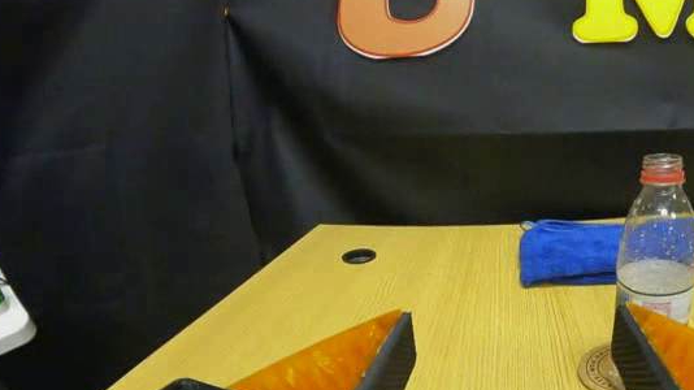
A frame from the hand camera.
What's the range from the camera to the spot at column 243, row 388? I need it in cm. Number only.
10.5

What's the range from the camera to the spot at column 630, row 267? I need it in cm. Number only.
20.3

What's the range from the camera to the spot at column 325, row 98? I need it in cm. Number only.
71.0

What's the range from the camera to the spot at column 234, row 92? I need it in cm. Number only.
77.6

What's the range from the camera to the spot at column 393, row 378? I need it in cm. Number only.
12.3

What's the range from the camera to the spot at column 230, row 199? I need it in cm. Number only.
80.2

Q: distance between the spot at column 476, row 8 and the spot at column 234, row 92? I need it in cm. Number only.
48.1

